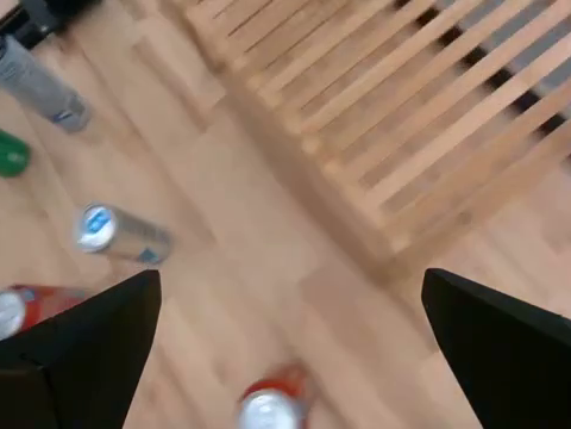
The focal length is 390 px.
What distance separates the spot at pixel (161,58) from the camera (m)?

Around 0.576 m.

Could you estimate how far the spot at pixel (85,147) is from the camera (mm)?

Around 561 mm.

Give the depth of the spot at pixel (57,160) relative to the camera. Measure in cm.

Around 56.3 cm.

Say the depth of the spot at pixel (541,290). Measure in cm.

Around 43.0 cm.

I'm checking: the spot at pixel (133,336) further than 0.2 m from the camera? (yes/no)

No.

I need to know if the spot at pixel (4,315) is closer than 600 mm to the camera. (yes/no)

Yes.

